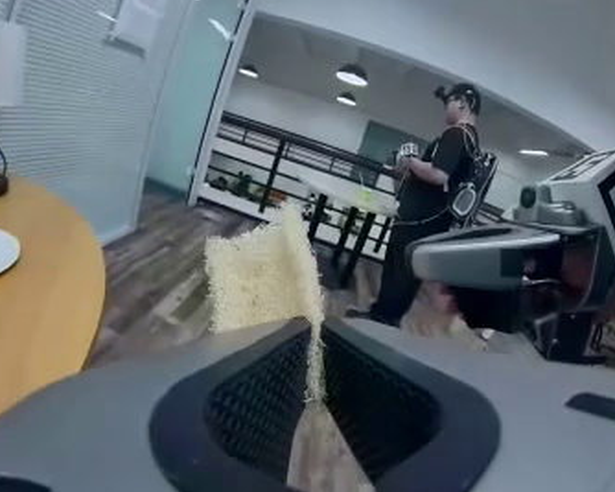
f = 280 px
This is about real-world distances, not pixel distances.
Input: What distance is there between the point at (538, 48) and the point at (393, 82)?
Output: 191.6cm
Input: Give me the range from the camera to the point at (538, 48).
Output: 203.2cm
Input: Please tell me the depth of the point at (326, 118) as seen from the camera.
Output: 362.6cm
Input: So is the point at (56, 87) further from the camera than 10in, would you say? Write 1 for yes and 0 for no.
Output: 1
